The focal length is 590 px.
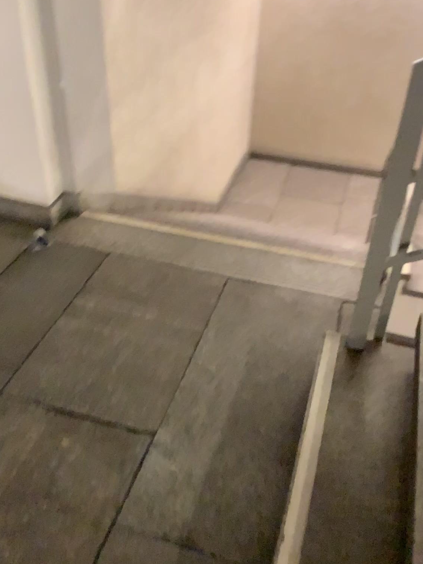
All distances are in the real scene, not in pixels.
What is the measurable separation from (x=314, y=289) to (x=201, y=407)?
0.78 m

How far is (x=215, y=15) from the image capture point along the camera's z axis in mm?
4689

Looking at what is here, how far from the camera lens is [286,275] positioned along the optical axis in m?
2.55

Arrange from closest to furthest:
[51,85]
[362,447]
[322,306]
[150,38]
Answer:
[362,447], [322,306], [51,85], [150,38]

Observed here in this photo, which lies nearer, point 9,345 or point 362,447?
point 362,447

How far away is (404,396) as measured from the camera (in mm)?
1847

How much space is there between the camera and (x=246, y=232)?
9.56 ft

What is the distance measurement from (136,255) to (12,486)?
120 cm

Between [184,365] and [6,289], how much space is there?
854mm

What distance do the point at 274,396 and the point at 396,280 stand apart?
0.56m

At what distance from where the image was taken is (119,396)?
6.63ft

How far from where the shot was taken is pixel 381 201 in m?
1.68

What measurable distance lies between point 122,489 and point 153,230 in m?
1.38

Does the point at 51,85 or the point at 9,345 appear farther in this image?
the point at 51,85

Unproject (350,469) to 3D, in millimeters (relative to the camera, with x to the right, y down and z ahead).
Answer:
(378, 509, 1628)

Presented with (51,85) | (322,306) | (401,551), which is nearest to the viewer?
(401,551)

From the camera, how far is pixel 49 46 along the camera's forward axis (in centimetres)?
251

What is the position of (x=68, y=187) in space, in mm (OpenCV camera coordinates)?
(-705, -466, 2927)

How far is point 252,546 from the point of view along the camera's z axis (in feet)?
5.27

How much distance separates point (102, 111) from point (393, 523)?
2.25 meters

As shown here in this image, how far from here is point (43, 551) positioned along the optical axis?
5.22 ft

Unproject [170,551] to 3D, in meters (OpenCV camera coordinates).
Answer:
(-0.11, 0.71, 1.60)

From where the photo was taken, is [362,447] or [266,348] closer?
[362,447]
